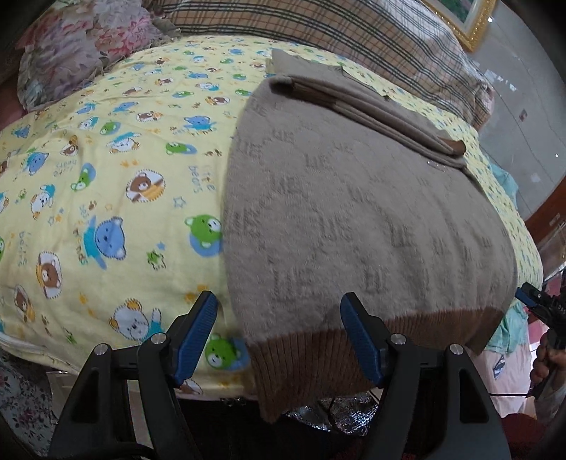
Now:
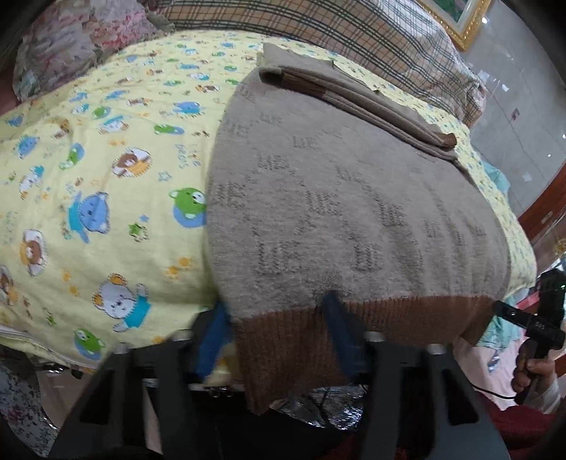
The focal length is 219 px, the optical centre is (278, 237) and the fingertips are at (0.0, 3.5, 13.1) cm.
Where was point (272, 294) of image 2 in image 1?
[287, 319]
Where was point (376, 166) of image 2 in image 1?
[387, 183]
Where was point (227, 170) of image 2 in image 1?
[242, 195]
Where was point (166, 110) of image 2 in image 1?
[176, 126]
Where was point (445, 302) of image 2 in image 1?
[449, 317]
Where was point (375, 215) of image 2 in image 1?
[386, 237]
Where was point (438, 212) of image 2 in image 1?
[446, 228]
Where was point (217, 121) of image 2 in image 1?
[229, 139]
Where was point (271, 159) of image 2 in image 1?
[285, 182]
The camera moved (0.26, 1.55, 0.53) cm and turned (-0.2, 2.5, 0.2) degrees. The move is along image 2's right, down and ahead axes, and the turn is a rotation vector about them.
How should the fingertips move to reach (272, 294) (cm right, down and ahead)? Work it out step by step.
Match in image 1: (287, 319)
Lens distortion: too large to triangulate
Depth ≈ 10.9 cm
Right of the camera = (x − centre x) × depth / focal length = (272 − 278) × 10.9 / 219 = -0.3 cm
Down from the camera = (y − centre y) × depth / focal length = (294 − 237) × 10.9 / 219 = 2.8 cm
From the fingertips = (right, down, depth) − fingertips = (-0.3, 2.8, 10.9) − (0.0, 3.5, 13.1) = (-0.3, -0.7, -2.2) cm
Would the fingertips close on that exact spot? maybe
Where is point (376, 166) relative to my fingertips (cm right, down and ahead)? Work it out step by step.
Match in image 1: (387, 183)
Lens distortion: too large to triangulate
Depth ≈ 19.6 cm
Right of the camera ≈ 9.8 cm
Down from the camera ≈ -7.2 cm
From the fingertips = (right, down, depth) − fingertips = (9.8, -7.2, 19.6) − (0.0, 3.5, 13.1) = (9.8, -10.7, 6.5) cm
Would the fingertips close on that exact spot? no
